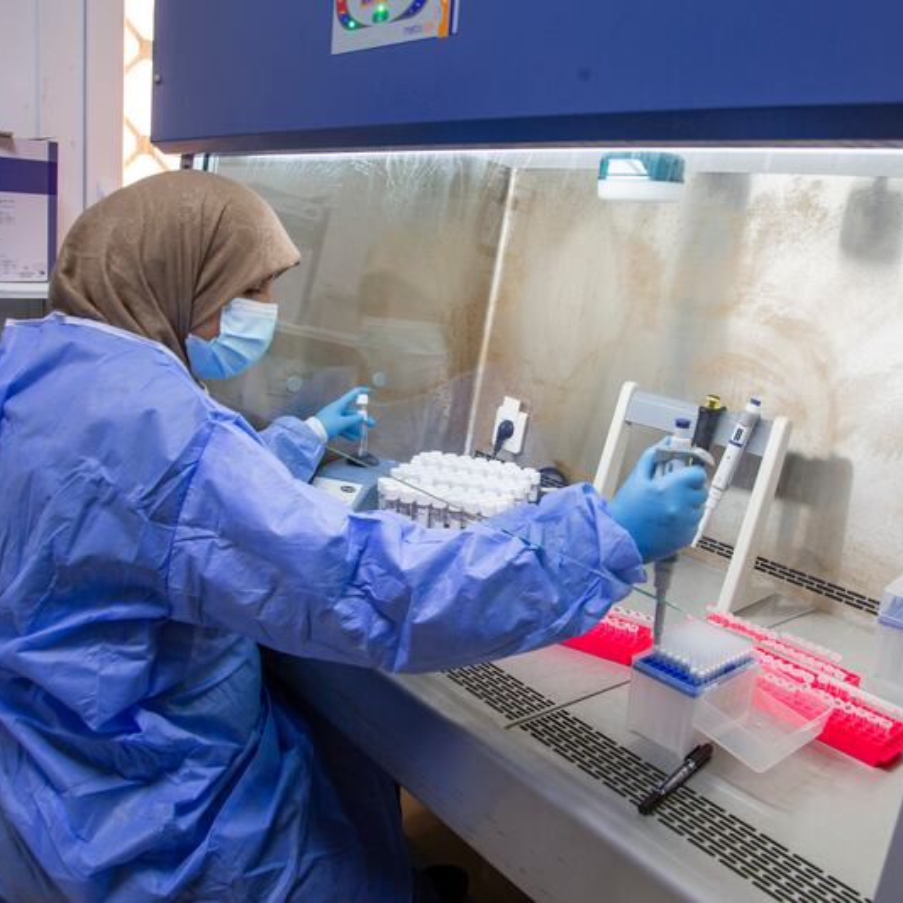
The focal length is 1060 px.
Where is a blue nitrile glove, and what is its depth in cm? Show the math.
Position in the image: (659, 507)
Edges: (641, 556), (681, 468)
Size in the image = sqrt((681 - 641)^2 + (556 - 468)^2) = 97 px
Physical size ≈ 9.4 cm
Depth = focal length * physical size / size in the image = 1060 * 9.4 / 97 = 102.7 cm
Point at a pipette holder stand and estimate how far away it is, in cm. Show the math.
Position in the image: (758, 448)
Edges: (622, 388), (761, 529)
Size in the image = sqrt((761 - 622)^2 + (529 - 388)^2) = 198 px
Physical size ≈ 26.1 cm
Depth = focal length * physical size / size in the image = 1060 * 26.1 / 198 = 139.7 cm
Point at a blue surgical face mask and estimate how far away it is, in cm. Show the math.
Position in the image: (234, 341)
Edges: (193, 373), (276, 305)
Size in the image = sqrt((276 - 193)^2 + (373 - 305)^2) = 107 px
Physical size ≈ 13.2 cm
Depth = focal length * physical size / size in the image = 1060 * 13.2 / 107 = 130.8 cm
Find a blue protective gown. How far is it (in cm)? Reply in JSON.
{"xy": [180, 629], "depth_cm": 112.7}
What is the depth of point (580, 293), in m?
1.649
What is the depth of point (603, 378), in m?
1.607
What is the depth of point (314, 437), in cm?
159.8
